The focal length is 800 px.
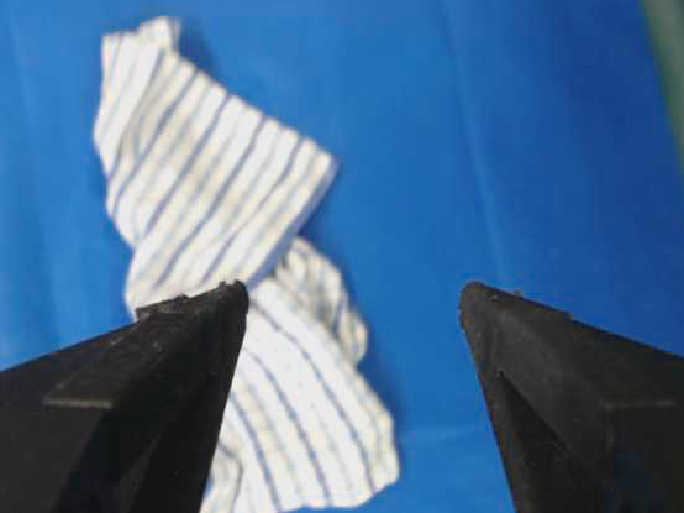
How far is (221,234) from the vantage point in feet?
1.550

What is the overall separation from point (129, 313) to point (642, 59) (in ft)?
1.238

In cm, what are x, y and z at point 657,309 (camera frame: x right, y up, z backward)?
(20.4, -3.4, -51.7)

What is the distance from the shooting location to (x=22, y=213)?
0.454m

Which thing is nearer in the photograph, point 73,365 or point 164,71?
point 73,365

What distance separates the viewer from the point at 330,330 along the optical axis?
1.548 feet

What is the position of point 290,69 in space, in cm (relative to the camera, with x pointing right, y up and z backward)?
(-3.2, 11.5, -49.6)

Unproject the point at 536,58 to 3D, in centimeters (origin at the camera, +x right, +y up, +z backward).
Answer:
(12.9, 13.1, -53.2)

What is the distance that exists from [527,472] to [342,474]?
1.120 feet

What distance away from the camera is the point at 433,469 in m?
0.473

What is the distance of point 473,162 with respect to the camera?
1.678 feet

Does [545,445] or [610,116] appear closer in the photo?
[545,445]

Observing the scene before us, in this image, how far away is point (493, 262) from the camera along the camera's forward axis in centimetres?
50.2

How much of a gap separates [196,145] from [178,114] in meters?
0.021

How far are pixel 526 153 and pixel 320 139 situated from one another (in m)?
0.135

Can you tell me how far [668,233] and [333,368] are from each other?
244 millimetres

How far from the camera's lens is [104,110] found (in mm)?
460

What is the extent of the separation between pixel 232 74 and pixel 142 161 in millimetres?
77

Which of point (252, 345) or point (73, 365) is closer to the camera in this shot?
point (73, 365)

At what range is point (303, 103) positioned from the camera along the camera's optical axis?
496 mm

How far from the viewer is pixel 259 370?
0.463m
